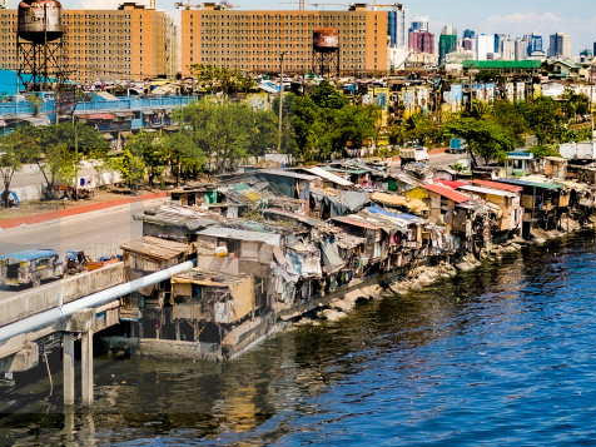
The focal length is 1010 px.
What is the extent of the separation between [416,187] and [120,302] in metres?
36.8

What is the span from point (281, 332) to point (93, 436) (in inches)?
735

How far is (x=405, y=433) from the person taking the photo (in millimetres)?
38430

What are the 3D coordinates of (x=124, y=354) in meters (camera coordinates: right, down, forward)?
(-8.16, 6.23, 47.11)

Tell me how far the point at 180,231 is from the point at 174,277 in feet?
15.7

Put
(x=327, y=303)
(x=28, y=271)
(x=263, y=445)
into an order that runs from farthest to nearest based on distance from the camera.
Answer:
1. (x=327, y=303)
2. (x=28, y=271)
3. (x=263, y=445)

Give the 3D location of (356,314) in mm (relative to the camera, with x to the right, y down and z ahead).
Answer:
(3255, 5289, 59574)

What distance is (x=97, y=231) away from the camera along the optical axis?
208 ft

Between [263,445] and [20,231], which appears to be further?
[20,231]

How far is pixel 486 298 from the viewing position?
65917 mm

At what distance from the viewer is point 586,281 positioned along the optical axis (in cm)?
7221

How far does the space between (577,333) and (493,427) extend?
18.2 metres

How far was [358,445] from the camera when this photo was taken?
36823 mm

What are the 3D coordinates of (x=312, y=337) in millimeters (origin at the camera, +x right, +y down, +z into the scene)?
(682, 5939, 53345)

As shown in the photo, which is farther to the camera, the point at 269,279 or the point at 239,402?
the point at 269,279

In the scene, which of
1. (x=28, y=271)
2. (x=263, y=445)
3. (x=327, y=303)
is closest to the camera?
(x=263, y=445)

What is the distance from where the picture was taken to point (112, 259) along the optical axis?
49537 millimetres

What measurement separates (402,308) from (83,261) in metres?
21.8

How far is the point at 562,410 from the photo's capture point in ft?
139

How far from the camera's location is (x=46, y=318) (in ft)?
124

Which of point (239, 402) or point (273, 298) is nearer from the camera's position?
point (239, 402)

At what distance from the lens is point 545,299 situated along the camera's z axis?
65472 millimetres

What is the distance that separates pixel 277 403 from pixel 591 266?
4368cm
